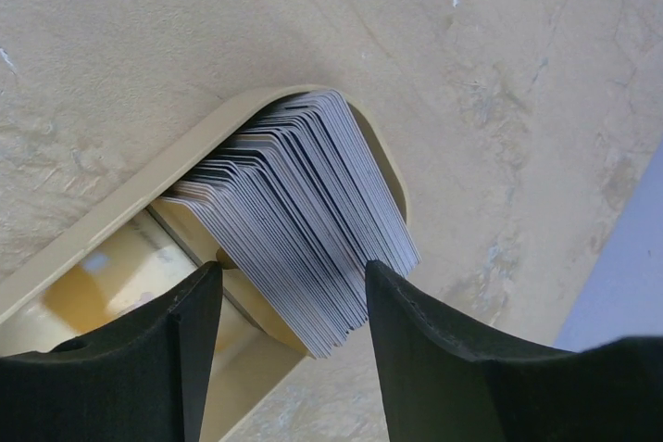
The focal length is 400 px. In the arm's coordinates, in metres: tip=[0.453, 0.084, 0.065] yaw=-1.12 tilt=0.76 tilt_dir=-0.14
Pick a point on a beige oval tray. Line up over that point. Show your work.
Beige oval tray: at (54, 260)
Spot straight below the gripper: (293, 267)
Error right in the image ≈ -0.077 m
Error up in the image ≈ 0.008 m
Image right, in the arm's axes = (cos(yaw), sin(yaw)) = (cos(-1.12), sin(-1.12)) = (0.436, -0.900)
Image up, in the arm's axes = (-sin(yaw), cos(yaw)) = (0.900, 0.436)
Move = error right × image right + error up × image up = -0.077 × (0.436, -0.900) + 0.008 × (0.900, 0.436) = (-0.026, 0.073) m
Goal = tip + move = (0.453, 0.084) + (-0.026, 0.073) = (0.427, 0.157) m
Length of the move = √((-0.026)² + 0.073²) = 0.077 m
Lined up to begin with (within 0.02 m)? 0.077 ≥ 0.02, so no
